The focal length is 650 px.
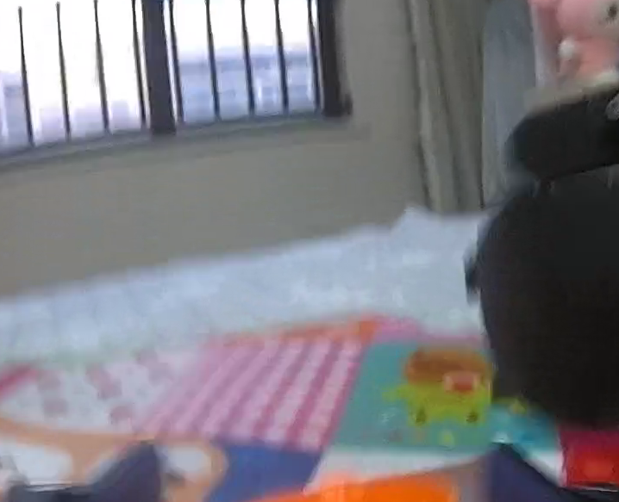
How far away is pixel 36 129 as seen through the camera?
193.3 centimetres

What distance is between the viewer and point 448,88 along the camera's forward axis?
2279 mm

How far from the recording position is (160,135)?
6.902 feet

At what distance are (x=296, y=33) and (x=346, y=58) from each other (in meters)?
0.201

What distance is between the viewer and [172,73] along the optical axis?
2097 mm

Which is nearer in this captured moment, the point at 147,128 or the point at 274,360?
the point at 274,360

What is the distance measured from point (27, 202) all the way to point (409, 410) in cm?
168.7

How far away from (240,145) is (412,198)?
0.697 metres

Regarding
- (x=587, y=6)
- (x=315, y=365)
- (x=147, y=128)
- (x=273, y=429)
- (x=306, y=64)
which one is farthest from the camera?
(x=306, y=64)

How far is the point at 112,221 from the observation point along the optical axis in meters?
2.015

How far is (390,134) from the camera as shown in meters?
2.385

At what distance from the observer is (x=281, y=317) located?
878 mm

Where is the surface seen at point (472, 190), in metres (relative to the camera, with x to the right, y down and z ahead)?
(0.604, -0.230, 2.357)

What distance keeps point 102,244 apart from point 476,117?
1.392 metres

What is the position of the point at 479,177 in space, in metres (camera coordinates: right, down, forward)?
(0.632, -0.279, 2.347)

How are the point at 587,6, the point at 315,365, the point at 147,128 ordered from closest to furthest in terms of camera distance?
1. the point at 315,365
2. the point at 587,6
3. the point at 147,128

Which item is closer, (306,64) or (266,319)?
(266,319)

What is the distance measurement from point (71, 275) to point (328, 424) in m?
1.625

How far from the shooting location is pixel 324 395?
1.913 feet

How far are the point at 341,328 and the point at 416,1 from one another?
1.836 metres

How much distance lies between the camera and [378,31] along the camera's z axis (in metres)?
2.314

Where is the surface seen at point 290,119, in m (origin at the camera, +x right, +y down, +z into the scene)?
(-0.066, -0.466, 2.252)
